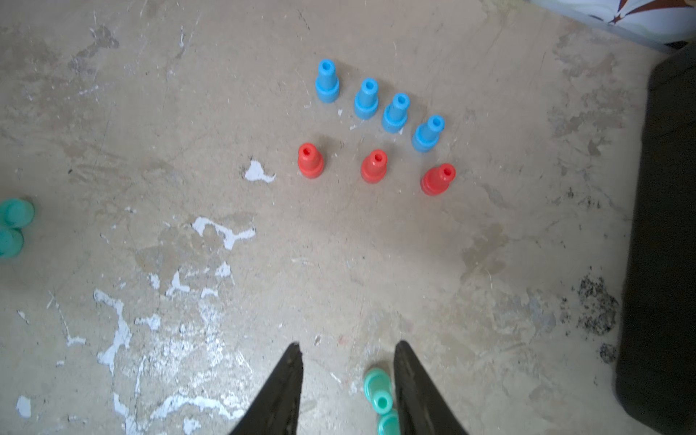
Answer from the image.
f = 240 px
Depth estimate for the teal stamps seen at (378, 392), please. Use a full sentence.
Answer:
The estimated depth of the teal stamps seen at (378, 392) from the camera is 201 mm.
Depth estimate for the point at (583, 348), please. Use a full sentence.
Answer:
The estimated depth of the point at (583, 348) from the camera is 254 mm.
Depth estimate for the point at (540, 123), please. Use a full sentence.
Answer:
The estimated depth of the point at (540, 123) from the camera is 293 mm.
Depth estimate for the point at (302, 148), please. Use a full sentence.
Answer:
The estimated depth of the point at (302, 148) from the camera is 225 mm.
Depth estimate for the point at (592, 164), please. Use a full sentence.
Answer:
The estimated depth of the point at (592, 164) from the camera is 289 mm.
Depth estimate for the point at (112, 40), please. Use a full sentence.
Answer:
The estimated depth of the point at (112, 40) from the camera is 269 mm.
